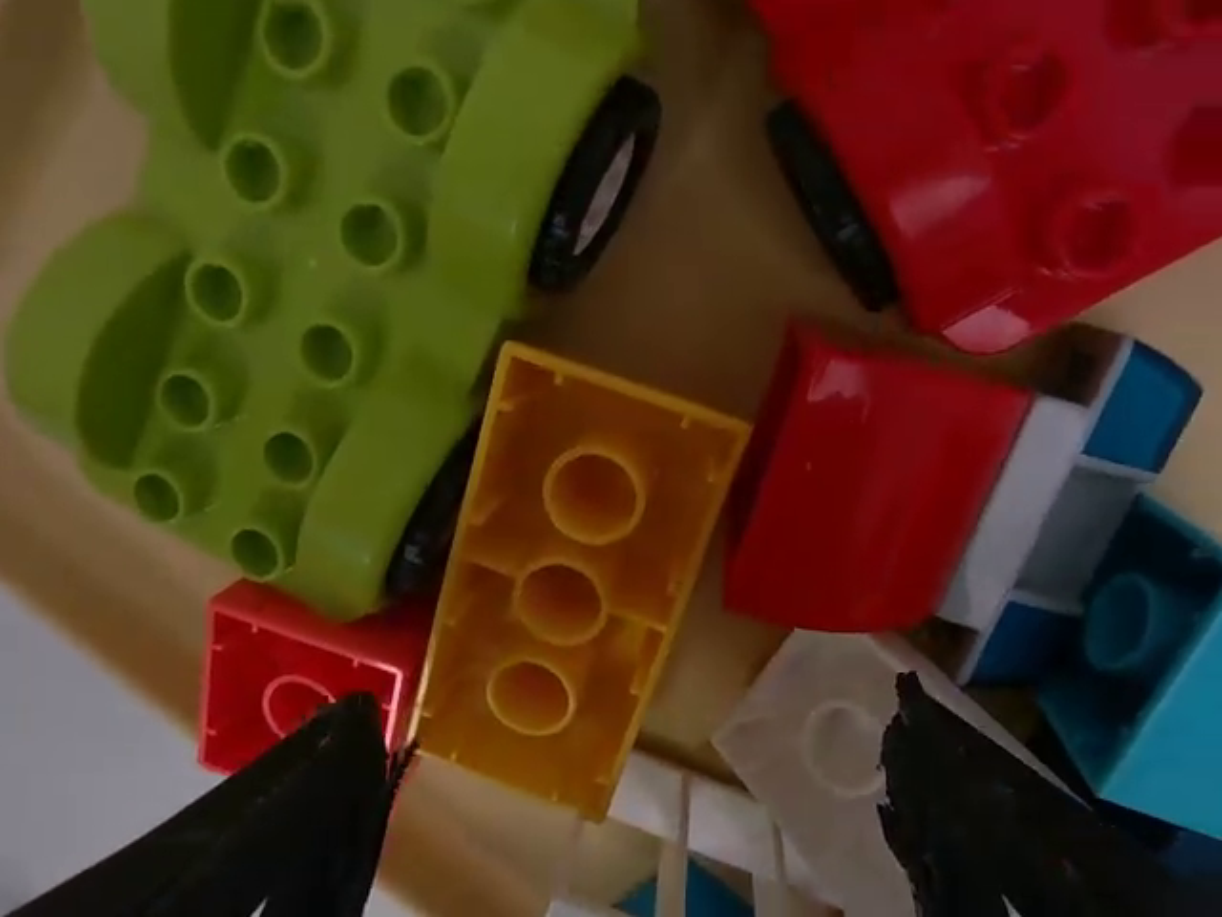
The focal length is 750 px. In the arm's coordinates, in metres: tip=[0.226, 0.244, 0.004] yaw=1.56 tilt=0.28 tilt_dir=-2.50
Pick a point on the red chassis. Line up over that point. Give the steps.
Red chassis: at (1032, 155)
Going straight down, the gripper lands at: (640, 702)
Gap right in the picture ≈ 0.041 m
Gap up in the picture ≈ 0.068 m
Picture right, in the arm's axes = (cos(yaw), sin(yaw)) = (cos(1.56), sin(1.56)) = (0.011, 1.000)
Picture up, in the arm's axes = (-sin(yaw), cos(yaw)) = (-1.000, 0.011)
Move = gap right × picture right + gap up × picture up = 0.041 × (0.011, 1.000) + 0.068 × (-1.000, 0.011) = (-0.068, 0.042) m
New position = tip + move = (0.226, 0.244) + (-0.068, 0.042) = (0.158, 0.286) m
Distance to move = √((-0.068)² + 0.042²) = 0.080 m
Lined up before the move (within 0.02 m)? 0.080 ≥ 0.02, so no
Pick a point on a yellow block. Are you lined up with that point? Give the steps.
Yellow block: at (564, 598)
Going straight down, the gripper lands at: (640, 702)
Gap right in the picture ≈ -0.011 m
Gap up in the picture ≈ 0.014 m
Picture right, in the arm's axes = (cos(yaw), sin(yaw)) = (cos(1.56), sin(1.56)) = (0.011, 1.000)
Picture up, in the arm's axes = (-sin(yaw), cos(yaw)) = (-1.000, 0.011)
Move = gap right × picture right + gap up × picture up = -0.011 × (0.011, 1.000) + 0.014 × (-1.000, 0.011) = (-0.014, -0.011) m
New position = tip + move = (0.226, 0.244) + (-0.014, -0.011) = (0.212, 0.233) m
Distance to move = √((-0.014)² + (-0.011)²) = 0.018 m
Lined up (within 0.02 m)? 0.018 < 0.02, so yes
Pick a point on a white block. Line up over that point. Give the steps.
White block: at (821, 747)
Going straight down, the gripper lands at: (640, 702)
Gap right in the picture ≈ 0.025 m
Gap up in the picture ≈ -0.009 m
Picture right, in the arm's axes = (cos(yaw), sin(yaw)) = (cos(1.56), sin(1.56)) = (0.011, 1.000)
Picture up, in the arm's axes = (-sin(yaw), cos(yaw)) = (-1.000, 0.011)
Move = gap right × picture right + gap up × picture up = 0.025 × (0.011, 1.000) + (-0.009) × (-1.000, 0.011) = (0.009, 0.025) m
New position = tip + move = (0.226, 0.244) + (0.009, 0.025) = (0.235, 0.269) m
Distance to move = √(0.009² + 0.025²) = 0.027 m
Lined up before the move (within 0.02 m)? 0.027 ≥ 0.02, so no
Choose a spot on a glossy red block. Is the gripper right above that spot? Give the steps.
Glossy red block: at (869, 480)
Going straight down, the gripper lands at: (640, 702)
Gap right in the picture ≈ 0.028 m
Gap up in the picture ≈ 0.033 m
Picture right, in the arm's axes = (cos(yaw), sin(yaw)) = (cos(1.56), sin(1.56)) = (0.011, 1.000)
Picture up, in the arm's axes = (-sin(yaw), cos(yaw)) = (-1.000, 0.011)
Move = gap right × picture right + gap up × picture up = 0.028 × (0.011, 1.000) + 0.033 × (-1.000, 0.011) = (-0.033, 0.028) m
New position = tip + move = (0.226, 0.244) + (-0.033, 0.028) = (0.193, 0.272) m
Distance to move = √((-0.033)² + 0.028²) = 0.043 m
Lined up (within 0.02 m)? 0.043 ≥ 0.02, so no
